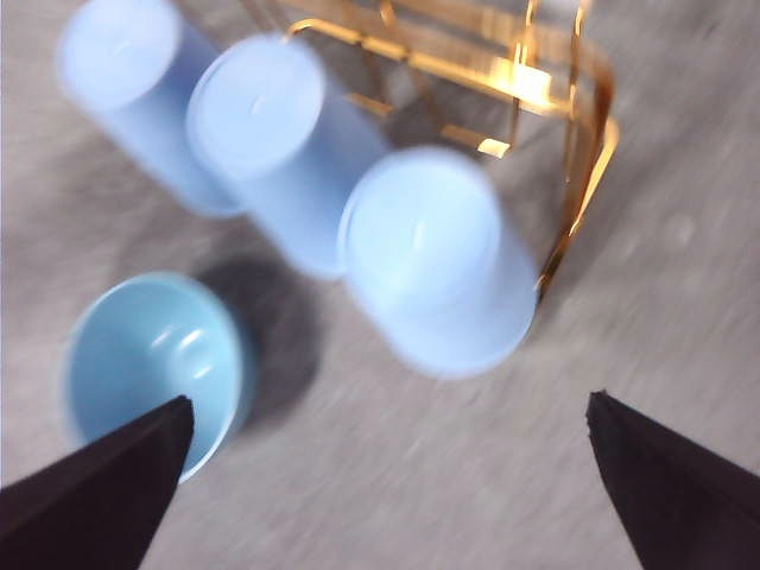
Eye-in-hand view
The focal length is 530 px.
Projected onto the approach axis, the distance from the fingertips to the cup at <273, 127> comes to 11 centimeters.
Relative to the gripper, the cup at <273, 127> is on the left.
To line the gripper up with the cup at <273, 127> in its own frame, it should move 4 centimeters to the left and 5 centimeters up.
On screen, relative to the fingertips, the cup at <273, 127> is higher.
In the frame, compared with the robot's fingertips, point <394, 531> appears lower.
